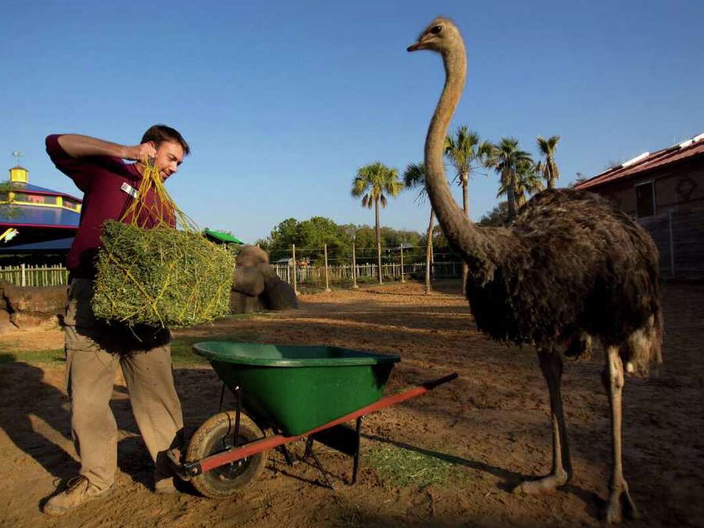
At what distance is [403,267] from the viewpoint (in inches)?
1149

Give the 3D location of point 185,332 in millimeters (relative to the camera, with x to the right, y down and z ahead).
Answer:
(-3064, 1256, 9303)

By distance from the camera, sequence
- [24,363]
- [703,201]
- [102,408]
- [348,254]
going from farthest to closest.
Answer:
[348,254] → [703,201] → [24,363] → [102,408]

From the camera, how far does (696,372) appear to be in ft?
17.0

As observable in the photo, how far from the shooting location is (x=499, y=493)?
2.83m

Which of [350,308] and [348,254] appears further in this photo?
[348,254]

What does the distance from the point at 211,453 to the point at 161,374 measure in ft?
1.79

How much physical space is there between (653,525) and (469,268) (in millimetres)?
1499

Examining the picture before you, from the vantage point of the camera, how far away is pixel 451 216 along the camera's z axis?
246 centimetres

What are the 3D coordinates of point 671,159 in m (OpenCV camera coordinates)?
(9.14, -2.99, 14.67)

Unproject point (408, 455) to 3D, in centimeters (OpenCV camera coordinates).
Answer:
(37, 127, 336)

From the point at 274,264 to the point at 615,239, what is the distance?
21685 mm

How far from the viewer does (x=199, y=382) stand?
538 centimetres

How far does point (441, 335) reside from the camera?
830cm

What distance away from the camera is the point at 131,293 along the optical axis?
2.27 m

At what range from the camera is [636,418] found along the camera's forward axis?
3898 millimetres

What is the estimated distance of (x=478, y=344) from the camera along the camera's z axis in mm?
7321

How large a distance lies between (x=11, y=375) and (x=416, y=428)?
14.9 feet

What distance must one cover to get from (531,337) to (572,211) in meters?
0.78

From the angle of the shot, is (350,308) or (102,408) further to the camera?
(350,308)

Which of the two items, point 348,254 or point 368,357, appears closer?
point 368,357

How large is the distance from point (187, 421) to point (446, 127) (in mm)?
3047

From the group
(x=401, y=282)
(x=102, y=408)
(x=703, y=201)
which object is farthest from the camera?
(x=401, y=282)
